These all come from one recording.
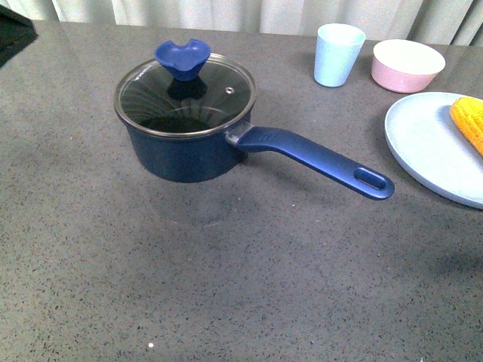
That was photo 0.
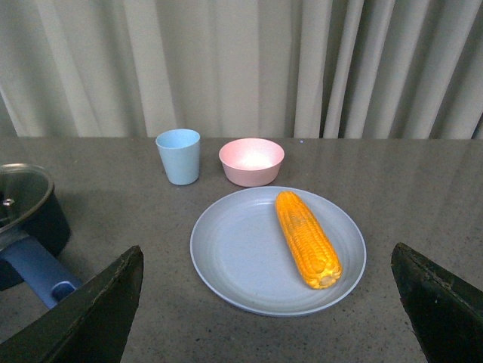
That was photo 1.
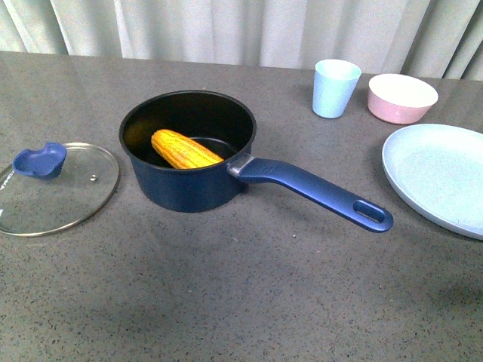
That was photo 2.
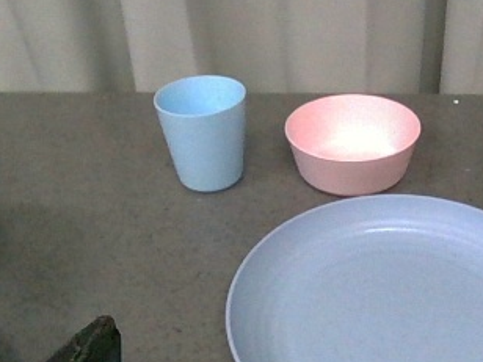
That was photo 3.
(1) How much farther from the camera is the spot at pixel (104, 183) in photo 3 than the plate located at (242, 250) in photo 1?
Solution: 18.1 centimeters
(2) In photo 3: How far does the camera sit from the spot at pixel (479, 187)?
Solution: 52.7 centimeters
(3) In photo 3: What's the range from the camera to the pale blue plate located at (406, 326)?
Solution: 39.3 centimeters
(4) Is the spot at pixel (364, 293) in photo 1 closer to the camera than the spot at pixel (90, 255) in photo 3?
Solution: yes
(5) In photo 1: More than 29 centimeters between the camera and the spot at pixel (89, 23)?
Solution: yes
